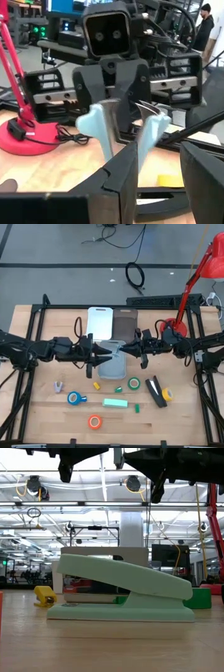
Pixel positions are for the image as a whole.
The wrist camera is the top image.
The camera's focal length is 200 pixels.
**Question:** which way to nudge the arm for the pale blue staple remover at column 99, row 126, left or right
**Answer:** From what I can see, left.

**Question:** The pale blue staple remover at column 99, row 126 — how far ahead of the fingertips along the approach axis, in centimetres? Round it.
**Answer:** About 3 centimetres along the axis.

